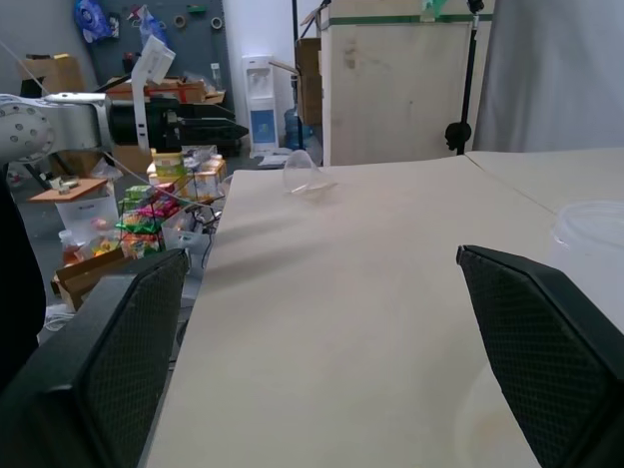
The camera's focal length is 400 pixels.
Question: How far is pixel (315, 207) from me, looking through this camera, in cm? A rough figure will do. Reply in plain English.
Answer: The distance between the lens and pixel (315, 207) is 54 cm.

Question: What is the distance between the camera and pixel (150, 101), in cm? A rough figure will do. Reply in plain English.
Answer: The depth of pixel (150, 101) is 40 cm.

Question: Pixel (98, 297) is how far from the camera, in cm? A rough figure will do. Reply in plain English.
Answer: The distance between the lens and pixel (98, 297) is 7 cm.

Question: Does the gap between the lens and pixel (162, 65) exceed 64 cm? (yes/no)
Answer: No.

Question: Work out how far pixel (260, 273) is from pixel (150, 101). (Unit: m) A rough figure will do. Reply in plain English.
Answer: The 3D distance between pixel (260, 273) and pixel (150, 101) comes to 0.21 m.

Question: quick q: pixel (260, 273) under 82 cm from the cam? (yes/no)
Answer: Yes.

